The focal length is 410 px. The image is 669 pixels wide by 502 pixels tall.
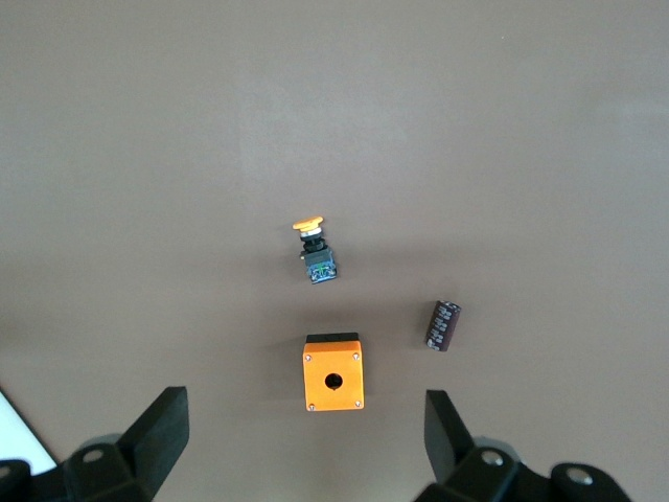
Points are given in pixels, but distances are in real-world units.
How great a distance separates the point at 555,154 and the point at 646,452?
1.493 ft

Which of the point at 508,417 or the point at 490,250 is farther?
the point at 508,417

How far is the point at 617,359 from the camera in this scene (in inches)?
22.01

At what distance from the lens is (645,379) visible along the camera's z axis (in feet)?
1.851

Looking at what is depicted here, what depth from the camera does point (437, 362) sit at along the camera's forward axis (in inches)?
22.04

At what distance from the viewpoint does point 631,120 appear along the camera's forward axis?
50.5 centimetres

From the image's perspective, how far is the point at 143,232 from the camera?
0.528 m

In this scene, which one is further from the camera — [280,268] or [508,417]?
[508,417]

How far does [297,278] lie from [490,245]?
0.849 feet

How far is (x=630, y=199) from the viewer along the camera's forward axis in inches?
20.52

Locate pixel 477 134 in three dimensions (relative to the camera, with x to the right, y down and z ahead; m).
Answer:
(0.176, -0.149, 0.507)

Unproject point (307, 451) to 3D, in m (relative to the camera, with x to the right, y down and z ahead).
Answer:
(-0.042, 0.288, 0.583)

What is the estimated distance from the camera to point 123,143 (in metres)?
0.509

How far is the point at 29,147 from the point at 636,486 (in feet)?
3.162

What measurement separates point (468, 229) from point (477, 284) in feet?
0.250

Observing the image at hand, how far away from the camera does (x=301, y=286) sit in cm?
54.1

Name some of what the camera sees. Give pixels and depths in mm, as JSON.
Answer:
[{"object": "orange-yellow capped button", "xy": [315, 252], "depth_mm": 505}, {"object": "dark cylinder", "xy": [444, 325], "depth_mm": 522}]
